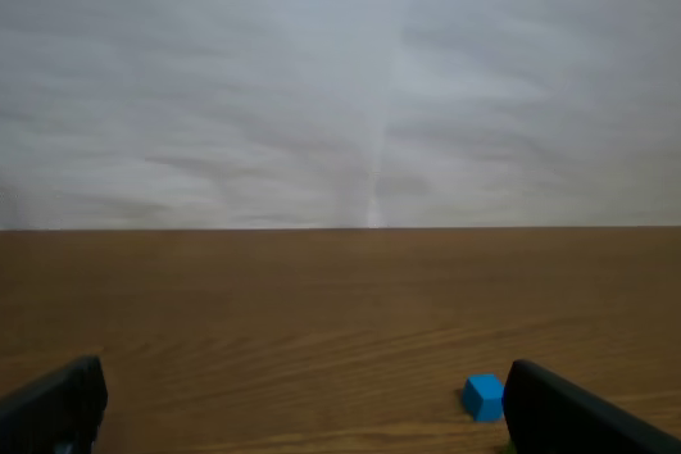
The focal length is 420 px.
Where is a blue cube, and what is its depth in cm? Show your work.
Location: (484, 386)
Edge pixels: (482, 375), (482, 421)
Size in the image = 421 − 375 = 46 px
Actual size ≈ 3.8 cm
Depth = focal length × actual size ÷ size in the image = 420 × 3.8 ÷ 46 = 34.7 cm
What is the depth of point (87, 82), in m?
0.540
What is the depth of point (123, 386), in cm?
35.9
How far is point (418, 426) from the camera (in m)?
0.346
